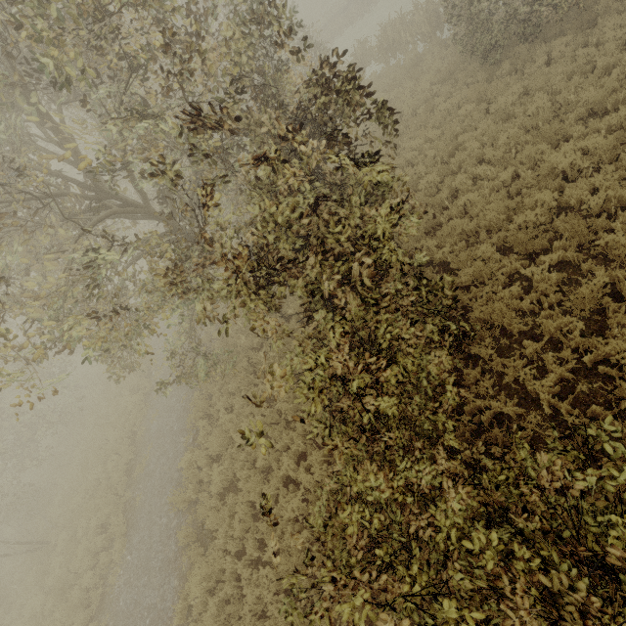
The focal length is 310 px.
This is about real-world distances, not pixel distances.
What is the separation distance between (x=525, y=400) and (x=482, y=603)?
4.26 m

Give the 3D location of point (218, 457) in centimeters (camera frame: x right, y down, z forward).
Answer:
(-298, 456, 988)

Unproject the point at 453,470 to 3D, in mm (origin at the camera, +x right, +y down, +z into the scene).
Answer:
(1423, 1602, 3174)

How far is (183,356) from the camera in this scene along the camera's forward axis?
9.81m

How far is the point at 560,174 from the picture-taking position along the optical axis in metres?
7.47

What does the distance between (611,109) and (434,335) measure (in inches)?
322

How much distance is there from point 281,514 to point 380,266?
5936 millimetres

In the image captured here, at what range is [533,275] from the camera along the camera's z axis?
22.4 ft

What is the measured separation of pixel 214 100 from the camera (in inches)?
189

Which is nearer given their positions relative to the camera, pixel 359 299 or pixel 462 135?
pixel 359 299

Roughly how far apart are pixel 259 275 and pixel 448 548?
3536 millimetres

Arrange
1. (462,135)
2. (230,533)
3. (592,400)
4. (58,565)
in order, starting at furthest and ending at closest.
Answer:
(58,565)
(462,135)
(230,533)
(592,400)

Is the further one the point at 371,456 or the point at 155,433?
the point at 155,433

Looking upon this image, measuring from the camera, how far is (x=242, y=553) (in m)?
7.63

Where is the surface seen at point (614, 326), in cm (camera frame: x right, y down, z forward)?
(502, 22, 521)

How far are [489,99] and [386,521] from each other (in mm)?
13631

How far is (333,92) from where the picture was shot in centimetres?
542

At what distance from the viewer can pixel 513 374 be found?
19.5 feet

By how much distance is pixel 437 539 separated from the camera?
2.79 m

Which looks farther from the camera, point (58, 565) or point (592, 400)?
point (58, 565)

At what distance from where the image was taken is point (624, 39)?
28.1 feet

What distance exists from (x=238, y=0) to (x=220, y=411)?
10.5 metres

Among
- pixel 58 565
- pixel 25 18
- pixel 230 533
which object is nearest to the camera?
pixel 25 18
